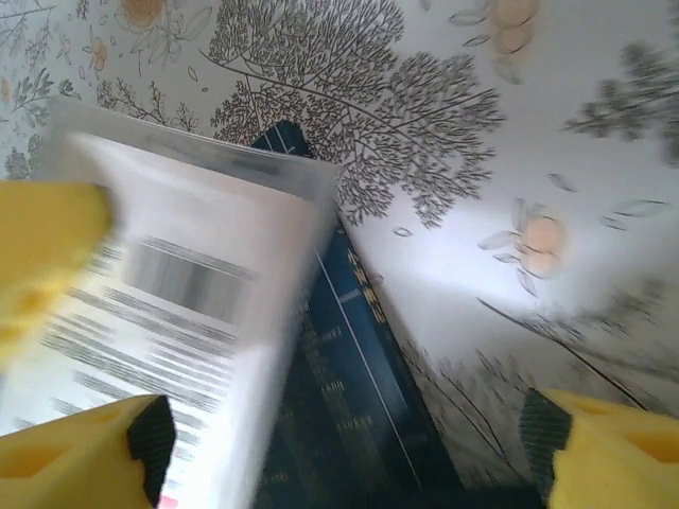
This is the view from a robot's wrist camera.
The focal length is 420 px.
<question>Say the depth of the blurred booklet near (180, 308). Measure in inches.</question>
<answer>4.2 in</answer>
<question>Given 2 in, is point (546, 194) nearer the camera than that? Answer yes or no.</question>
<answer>No</answer>
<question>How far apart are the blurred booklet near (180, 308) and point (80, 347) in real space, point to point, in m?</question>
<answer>0.032 m</answer>
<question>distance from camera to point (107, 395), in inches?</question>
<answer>4.4 in</answer>
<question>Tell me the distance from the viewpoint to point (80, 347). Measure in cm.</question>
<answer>11.2 cm</answer>
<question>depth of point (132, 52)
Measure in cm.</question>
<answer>20.9 cm</answer>
